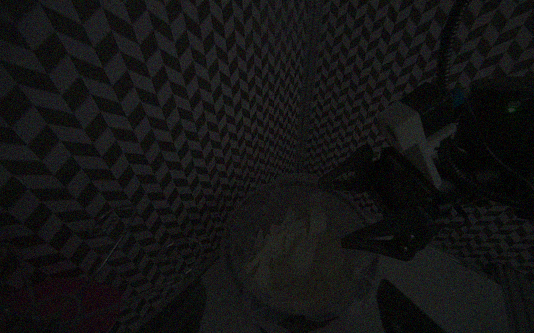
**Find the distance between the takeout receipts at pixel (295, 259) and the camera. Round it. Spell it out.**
Thirty-six centimetres

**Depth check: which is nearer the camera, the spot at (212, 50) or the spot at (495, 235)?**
The spot at (212, 50)

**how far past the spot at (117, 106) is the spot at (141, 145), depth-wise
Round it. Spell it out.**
Four centimetres

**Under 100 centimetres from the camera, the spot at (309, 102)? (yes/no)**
Yes

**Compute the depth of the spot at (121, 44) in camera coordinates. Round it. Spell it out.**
Twenty-four centimetres

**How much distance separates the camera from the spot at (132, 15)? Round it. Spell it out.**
Twenty-four centimetres

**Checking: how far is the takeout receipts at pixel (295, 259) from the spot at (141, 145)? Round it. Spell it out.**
Thirty-three centimetres

